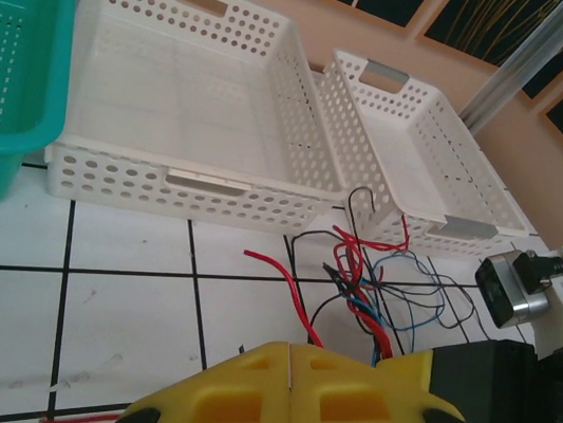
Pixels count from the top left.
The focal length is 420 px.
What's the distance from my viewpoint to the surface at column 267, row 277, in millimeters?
Estimated at 389 millimeters.
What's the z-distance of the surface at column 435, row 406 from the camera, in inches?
Roughly 2.6 inches.
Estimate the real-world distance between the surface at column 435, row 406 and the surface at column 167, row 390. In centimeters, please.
Just about 4.4 centimeters.
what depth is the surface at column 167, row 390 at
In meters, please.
Estimated at 0.071 meters.
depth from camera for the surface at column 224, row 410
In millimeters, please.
Maybe 74 millimeters.
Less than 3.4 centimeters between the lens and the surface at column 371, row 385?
no
